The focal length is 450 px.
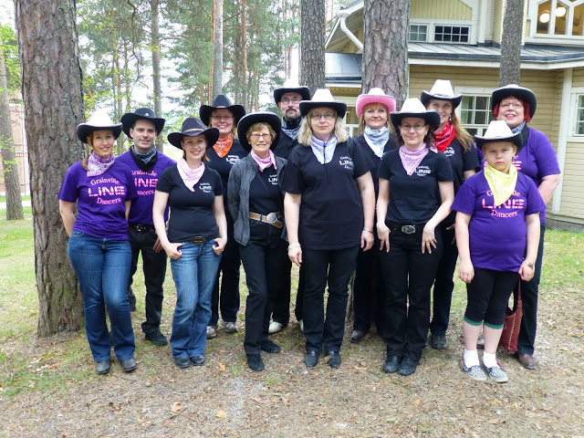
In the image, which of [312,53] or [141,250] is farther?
[312,53]

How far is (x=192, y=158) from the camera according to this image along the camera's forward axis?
400 centimetres

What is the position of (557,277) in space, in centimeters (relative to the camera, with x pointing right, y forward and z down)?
(416, 711, 92)

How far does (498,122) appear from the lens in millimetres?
3699

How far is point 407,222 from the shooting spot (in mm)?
3832

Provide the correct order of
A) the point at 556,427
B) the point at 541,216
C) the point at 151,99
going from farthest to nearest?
the point at 151,99, the point at 541,216, the point at 556,427

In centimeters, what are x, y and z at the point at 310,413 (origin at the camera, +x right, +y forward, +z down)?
(14, 347, 149)

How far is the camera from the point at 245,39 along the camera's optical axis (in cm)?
2289

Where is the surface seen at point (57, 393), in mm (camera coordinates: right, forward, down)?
(-1958, 3787, 1456)

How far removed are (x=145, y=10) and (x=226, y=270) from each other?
56.8ft

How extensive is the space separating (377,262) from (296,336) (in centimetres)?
118

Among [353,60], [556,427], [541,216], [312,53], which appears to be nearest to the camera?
[556,427]

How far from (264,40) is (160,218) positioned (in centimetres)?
2326

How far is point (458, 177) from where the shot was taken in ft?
13.4

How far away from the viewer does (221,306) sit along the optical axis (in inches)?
197

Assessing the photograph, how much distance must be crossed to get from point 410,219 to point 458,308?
2.59m

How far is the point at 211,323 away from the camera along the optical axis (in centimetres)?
482

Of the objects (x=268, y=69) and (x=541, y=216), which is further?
(x=268, y=69)

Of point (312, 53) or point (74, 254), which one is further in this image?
point (312, 53)

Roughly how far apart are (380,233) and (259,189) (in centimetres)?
113

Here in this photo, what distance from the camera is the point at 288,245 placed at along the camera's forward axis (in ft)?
13.4

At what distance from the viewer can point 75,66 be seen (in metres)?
4.45

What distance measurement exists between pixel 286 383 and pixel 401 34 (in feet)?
12.5
